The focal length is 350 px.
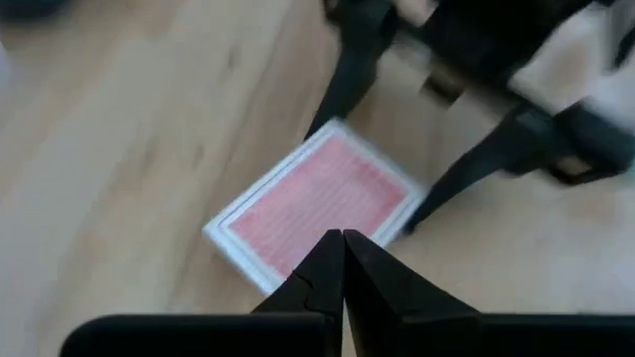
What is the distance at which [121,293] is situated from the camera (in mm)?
156

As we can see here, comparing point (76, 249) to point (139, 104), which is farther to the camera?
point (139, 104)

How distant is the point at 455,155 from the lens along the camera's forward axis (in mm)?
224

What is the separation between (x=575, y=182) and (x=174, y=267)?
0.217 m

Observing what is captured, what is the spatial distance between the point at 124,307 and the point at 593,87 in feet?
1.184

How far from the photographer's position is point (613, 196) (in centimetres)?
23.0

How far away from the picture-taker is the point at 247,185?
191mm

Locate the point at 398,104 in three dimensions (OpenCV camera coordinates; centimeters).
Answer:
(5.5, -5.0, 23.6)

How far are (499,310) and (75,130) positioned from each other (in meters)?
0.252

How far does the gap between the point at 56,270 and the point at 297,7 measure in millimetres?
231

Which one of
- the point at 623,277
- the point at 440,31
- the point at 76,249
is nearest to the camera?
the point at 76,249

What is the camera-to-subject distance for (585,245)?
0.208 metres

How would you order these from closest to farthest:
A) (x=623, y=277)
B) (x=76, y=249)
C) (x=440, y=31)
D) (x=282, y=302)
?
1. (x=282, y=302)
2. (x=76, y=249)
3. (x=440, y=31)
4. (x=623, y=277)

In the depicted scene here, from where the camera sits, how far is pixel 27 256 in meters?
0.157

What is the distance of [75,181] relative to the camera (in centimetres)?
17.6

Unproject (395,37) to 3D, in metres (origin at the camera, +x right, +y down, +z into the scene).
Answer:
(0.044, -0.080, 0.197)

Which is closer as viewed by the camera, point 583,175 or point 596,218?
point 583,175

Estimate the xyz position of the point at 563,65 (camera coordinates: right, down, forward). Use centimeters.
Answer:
(20.4, -9.4, 28.6)

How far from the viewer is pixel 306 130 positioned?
0.215 meters

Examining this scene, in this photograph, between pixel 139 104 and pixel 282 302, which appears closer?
pixel 282 302

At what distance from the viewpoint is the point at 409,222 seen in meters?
0.186

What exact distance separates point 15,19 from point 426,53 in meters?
0.255

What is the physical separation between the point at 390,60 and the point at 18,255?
0.249 m
